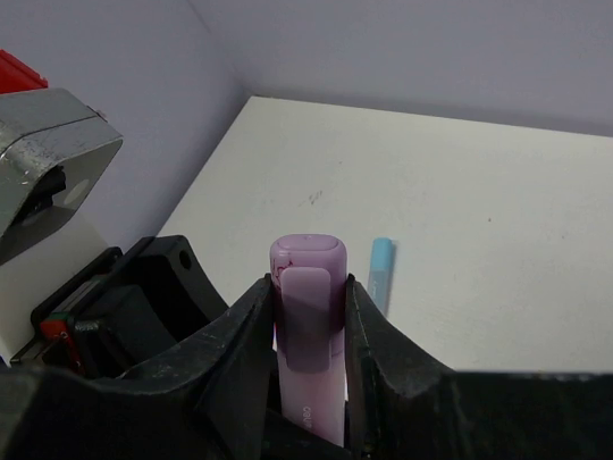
Estimate the distance from the camera to the spot at pixel column 202, row 215. Report lengths in mm. Roughly is fine. Answer in JSON.
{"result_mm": 729}

Quick sanity check: the spot at pixel column 606, row 153 more than 700 millimetres out from the camera? Answer in JSON.
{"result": false}

How much more distant than the spot at pixel column 38, row 278 is the spot at pixel column 286, row 186, in mm? Roughly is fine. Answer in JSON.
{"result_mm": 545}

Which one is more distant from the lens: the spot at pixel column 545, row 226 or the spot at pixel column 59, row 239? Answer in JSON.
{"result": "spot at pixel column 545, row 226"}

